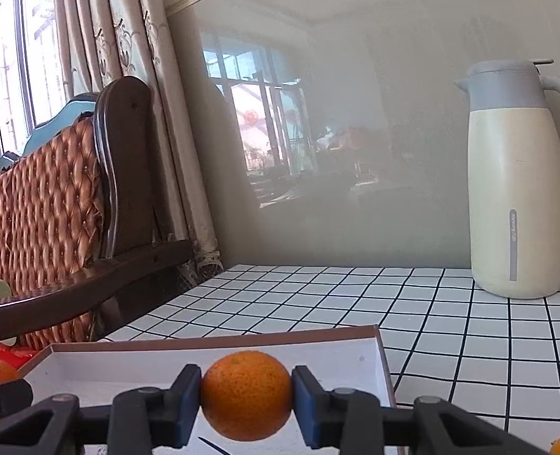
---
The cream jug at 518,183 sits 0.367 m from the camera.
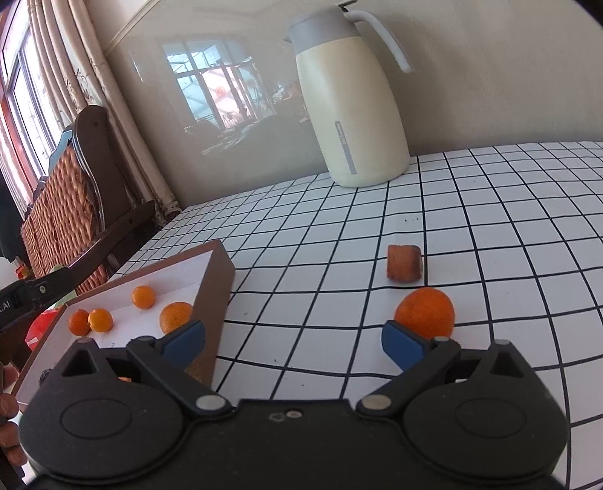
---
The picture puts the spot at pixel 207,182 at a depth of 0.669 m.
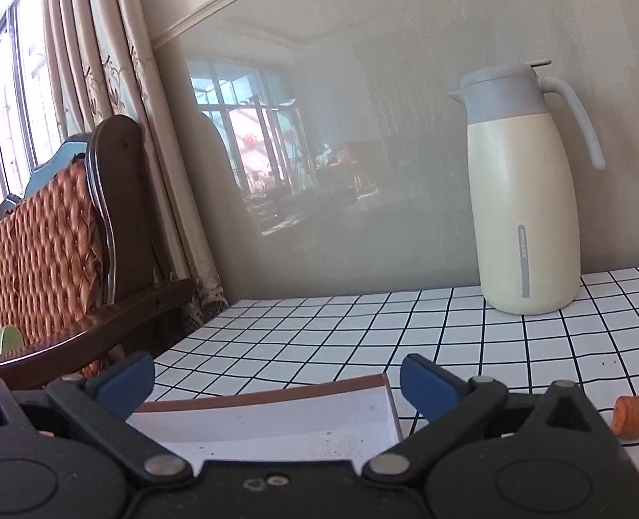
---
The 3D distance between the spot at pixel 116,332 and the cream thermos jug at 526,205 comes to 0.563 m.
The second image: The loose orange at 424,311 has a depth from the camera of 0.144 m.
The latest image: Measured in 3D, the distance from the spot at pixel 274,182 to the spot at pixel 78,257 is 0.381 m.
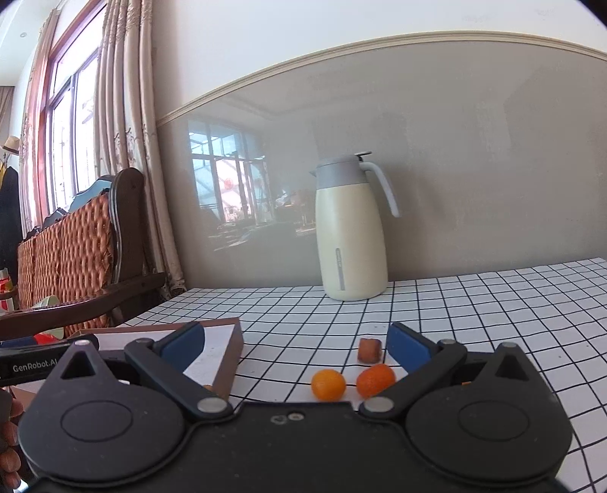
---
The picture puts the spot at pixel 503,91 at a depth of 0.424 m.
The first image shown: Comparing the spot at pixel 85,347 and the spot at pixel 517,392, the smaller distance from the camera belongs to the spot at pixel 517,392.
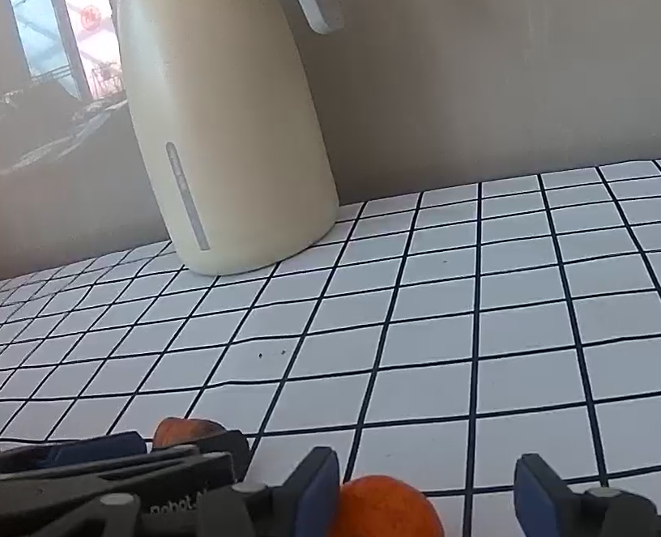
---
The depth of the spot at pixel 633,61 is 0.418 m.
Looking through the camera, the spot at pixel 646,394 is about 0.206 m away.
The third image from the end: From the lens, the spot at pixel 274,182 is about 0.627 m away.
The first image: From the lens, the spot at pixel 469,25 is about 0.461 m away.
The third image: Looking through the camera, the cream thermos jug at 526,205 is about 0.351 m away.
